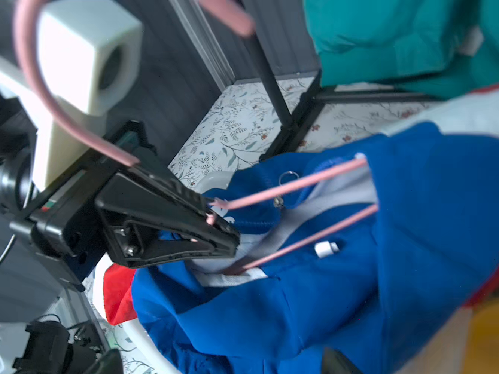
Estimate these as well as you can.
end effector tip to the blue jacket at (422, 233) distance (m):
0.11
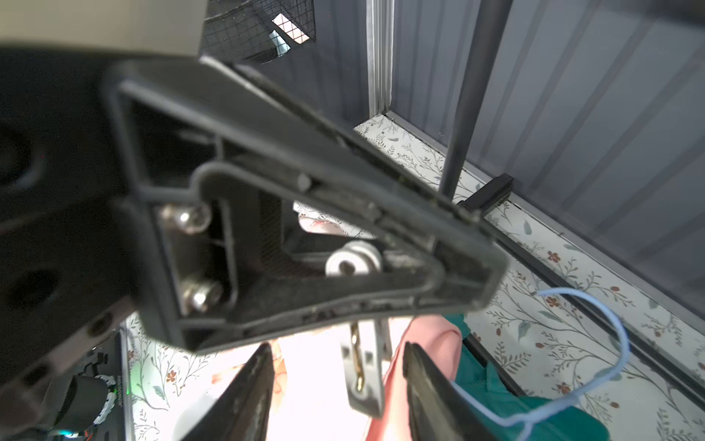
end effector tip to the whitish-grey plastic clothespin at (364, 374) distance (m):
0.02
